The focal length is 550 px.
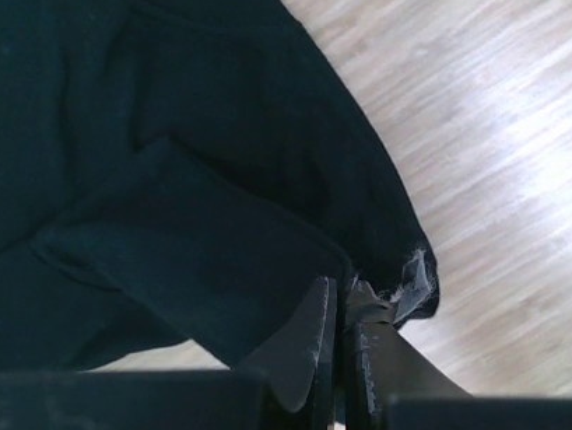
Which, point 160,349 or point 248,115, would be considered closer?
point 248,115

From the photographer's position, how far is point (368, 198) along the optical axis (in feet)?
0.900

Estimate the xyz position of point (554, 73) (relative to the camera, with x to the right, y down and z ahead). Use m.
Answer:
(0.129, -0.069, 0.252)

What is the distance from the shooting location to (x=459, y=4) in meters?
0.254

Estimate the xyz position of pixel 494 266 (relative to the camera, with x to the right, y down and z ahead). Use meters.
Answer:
(0.109, 0.027, 0.276)

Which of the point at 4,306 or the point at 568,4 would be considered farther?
the point at 4,306

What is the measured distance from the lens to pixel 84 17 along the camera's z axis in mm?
282

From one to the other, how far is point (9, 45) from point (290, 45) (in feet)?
0.465

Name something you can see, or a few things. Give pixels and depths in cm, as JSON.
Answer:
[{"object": "black t-shirt", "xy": [70, 146], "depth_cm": 29.8}]

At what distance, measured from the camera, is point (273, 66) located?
272 millimetres

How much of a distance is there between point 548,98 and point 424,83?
61 mm

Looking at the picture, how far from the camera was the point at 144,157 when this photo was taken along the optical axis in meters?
0.282

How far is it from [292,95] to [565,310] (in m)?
0.180

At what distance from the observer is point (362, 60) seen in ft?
0.877

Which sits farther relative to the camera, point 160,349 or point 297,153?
point 160,349

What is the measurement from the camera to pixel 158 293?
0.959 feet

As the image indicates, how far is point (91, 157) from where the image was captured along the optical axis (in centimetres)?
29.6

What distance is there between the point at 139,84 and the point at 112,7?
0.124 ft
